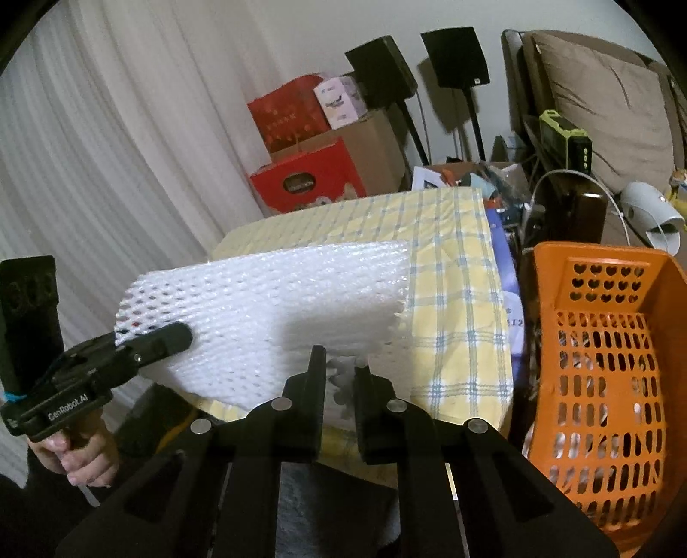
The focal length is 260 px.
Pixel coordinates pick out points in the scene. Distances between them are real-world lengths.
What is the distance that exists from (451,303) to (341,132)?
2.171ft

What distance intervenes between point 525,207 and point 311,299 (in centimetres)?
55.7

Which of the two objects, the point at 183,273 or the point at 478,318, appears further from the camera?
the point at 478,318

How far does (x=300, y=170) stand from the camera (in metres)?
0.737

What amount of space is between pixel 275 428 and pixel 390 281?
8.2cm

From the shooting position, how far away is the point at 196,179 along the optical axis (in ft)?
1.926

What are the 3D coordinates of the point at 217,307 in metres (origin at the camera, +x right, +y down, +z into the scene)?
(-0.072, 0.014, 0.149)

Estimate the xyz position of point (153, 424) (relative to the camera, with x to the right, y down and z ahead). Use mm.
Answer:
(-247, 190, 256)

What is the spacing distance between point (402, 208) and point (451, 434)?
14.22 inches

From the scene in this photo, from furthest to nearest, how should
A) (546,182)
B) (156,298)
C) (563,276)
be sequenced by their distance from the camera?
(546,182), (563,276), (156,298)

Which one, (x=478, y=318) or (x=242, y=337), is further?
(x=478, y=318)

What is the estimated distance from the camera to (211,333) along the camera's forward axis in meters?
0.150

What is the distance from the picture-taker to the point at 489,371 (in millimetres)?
173

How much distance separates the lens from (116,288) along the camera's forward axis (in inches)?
20.77

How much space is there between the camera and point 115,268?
0.522 meters

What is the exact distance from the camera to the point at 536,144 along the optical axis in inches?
16.89

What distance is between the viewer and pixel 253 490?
4.3cm

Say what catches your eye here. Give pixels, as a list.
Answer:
- orange plastic basket (601,344)
